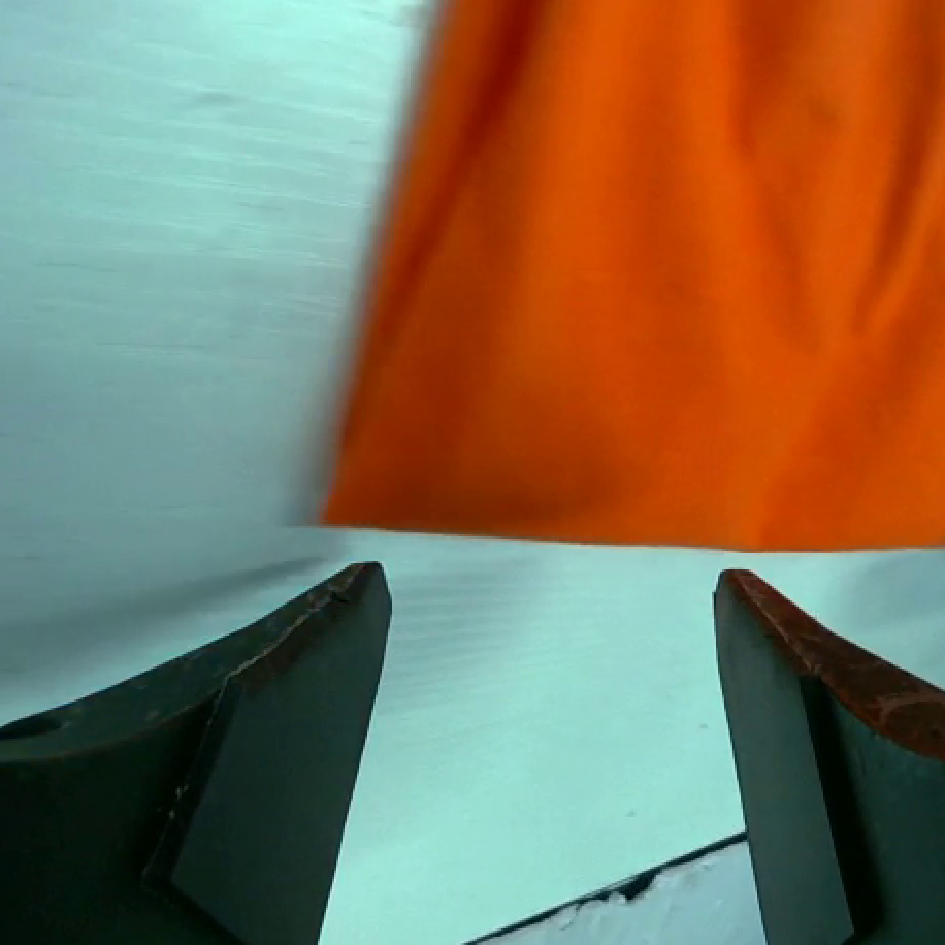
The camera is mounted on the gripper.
**Which way is the orange fabric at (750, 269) from the gripper, left or right? Use a full sentence.**
Measured against the claw, the orange fabric lies right.

**Along the approach direction, how far is the orange fabric past the fingertips in mm? Use a full sentence.**
Looking down the gripper's axis, the fingertips are behind the orange fabric by 60 mm.

